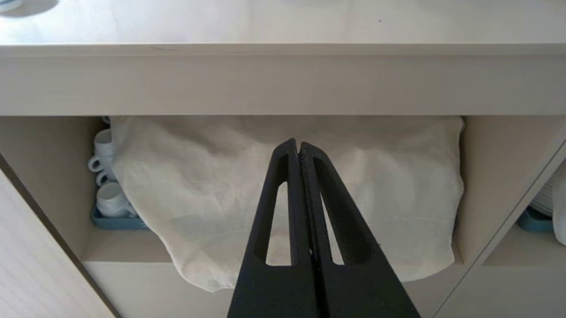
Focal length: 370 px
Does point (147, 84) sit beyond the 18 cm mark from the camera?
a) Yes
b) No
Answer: a
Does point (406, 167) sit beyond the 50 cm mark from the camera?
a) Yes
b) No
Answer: a
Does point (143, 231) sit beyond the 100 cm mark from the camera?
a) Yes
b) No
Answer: b
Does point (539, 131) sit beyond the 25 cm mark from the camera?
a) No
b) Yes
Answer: b
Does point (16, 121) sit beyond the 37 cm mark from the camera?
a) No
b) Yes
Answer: b
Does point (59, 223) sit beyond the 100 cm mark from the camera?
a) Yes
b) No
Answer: b
